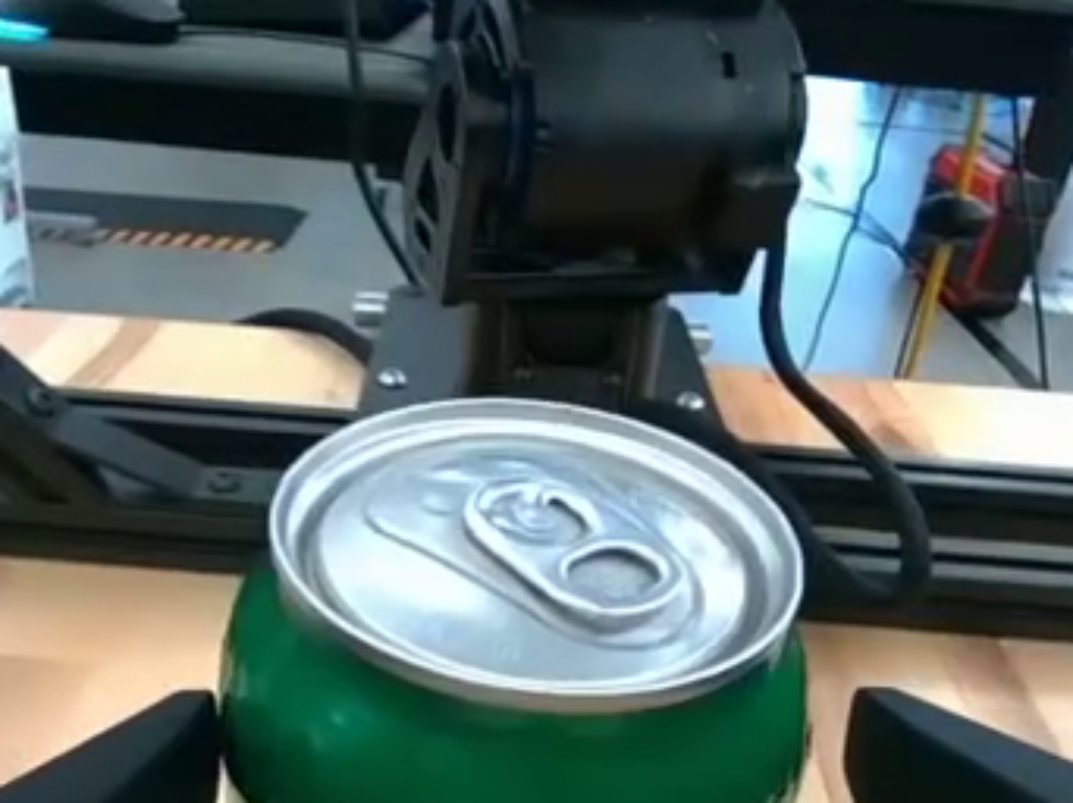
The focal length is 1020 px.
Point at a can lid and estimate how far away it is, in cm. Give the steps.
Pixel: (538, 556)
Endpoints: (270, 517), (798, 592)
Apparent size = √((798 − 270)² + (592 − 517)²) = 533 px
Actual size ≈ 5.3 cm
Distance from the camera = focal length × actual size ÷ apparent size = 1020 × 5.3 ÷ 533 = 10.1 cm
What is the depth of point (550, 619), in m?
0.094
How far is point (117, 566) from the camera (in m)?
0.304
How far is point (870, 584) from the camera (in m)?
0.293
